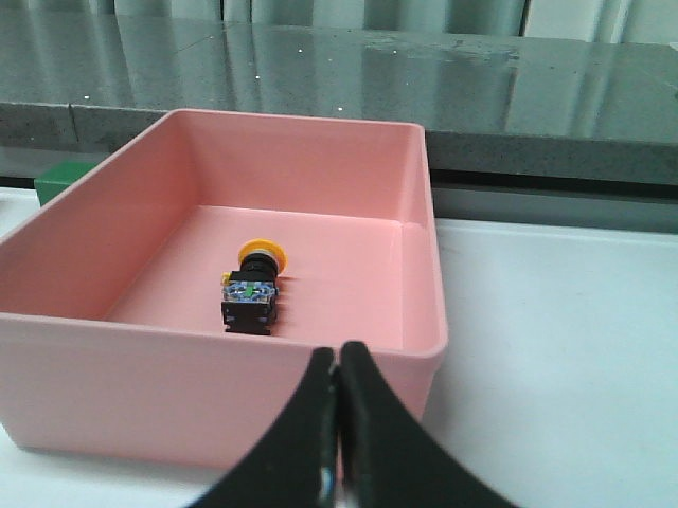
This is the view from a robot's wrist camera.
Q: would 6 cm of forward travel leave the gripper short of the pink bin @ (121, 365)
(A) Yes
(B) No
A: (A)
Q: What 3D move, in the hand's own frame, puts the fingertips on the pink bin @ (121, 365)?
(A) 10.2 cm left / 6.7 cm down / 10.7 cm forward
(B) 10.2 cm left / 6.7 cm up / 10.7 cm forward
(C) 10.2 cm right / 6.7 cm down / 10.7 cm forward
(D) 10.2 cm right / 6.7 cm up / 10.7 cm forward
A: (A)
